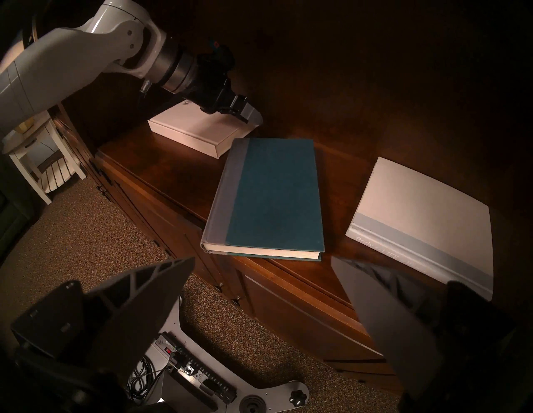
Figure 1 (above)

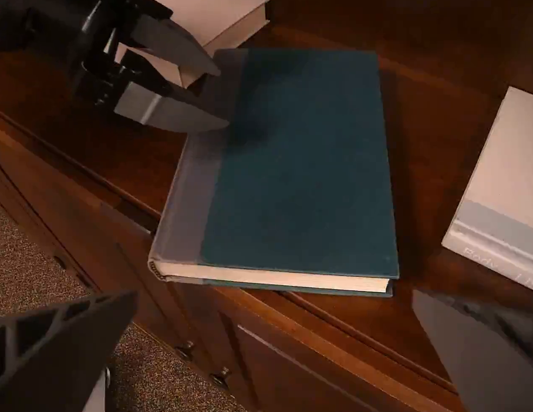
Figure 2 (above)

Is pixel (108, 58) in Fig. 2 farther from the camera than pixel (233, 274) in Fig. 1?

no

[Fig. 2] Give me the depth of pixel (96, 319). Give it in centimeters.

about 9.1cm

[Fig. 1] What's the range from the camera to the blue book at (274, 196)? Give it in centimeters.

about 30.6cm

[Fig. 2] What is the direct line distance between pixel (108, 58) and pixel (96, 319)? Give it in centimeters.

about 20.5cm

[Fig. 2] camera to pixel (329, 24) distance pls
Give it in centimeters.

about 43.9cm

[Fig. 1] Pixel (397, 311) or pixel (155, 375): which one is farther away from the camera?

pixel (155, 375)

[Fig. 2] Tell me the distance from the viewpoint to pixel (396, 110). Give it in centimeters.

about 38.2cm

